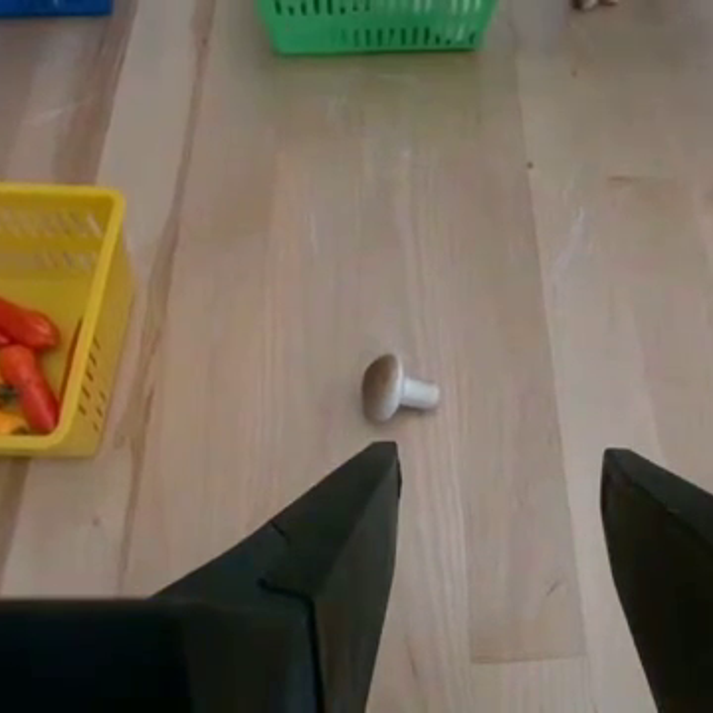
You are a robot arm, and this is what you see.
### In this wrist-cam shot, is the small mushroom on the left or the right side of the fingers?
(A) right
(B) left
B

### How far forward until the jaws are level with the small mushroom?
(A) 248 millimeters
(B) 161 millimeters
(C) 105 millimeters
B

